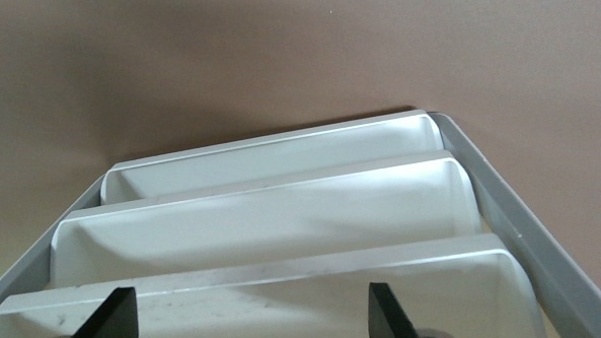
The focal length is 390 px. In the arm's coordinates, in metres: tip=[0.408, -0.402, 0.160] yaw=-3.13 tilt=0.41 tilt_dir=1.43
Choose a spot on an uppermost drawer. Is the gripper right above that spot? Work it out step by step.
Uppermost drawer: pixel (256, 312)
Spot straight below the gripper: (257, 276)
Gap right in the picture ≈ 0.000 m
Gap up in the picture ≈ -0.019 m
Picture right, in the arm's axes = (cos(yaw), sin(yaw)) = (cos(-3.13), sin(-3.13)) = (-1.000, -0.012)
Picture up, in the arm's axes = (-sin(yaw), cos(yaw)) = (0.012, -1.000)
Move = gap right × picture right + gap up × picture up = 0.000 × (-1.000, -0.012) + (-0.019) × (0.012, -1.000) = (0.000, 0.019) m
Goal = tip + move = (0.408, -0.402) + (0.000, 0.019) = (0.408, -0.383) m
Length of the move = √(0.000² + 0.019²) = 0.019 m
Lined up (within 0.02 m)? 0.019 < 0.02, so yes
